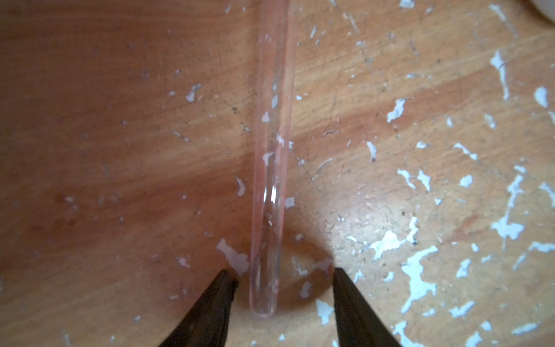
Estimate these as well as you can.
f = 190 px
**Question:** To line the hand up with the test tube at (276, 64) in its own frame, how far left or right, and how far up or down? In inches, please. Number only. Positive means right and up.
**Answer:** (-0.1, 3.4)

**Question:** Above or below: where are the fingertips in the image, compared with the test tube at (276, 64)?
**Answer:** below

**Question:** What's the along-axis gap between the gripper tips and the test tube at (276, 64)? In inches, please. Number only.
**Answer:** 1.3

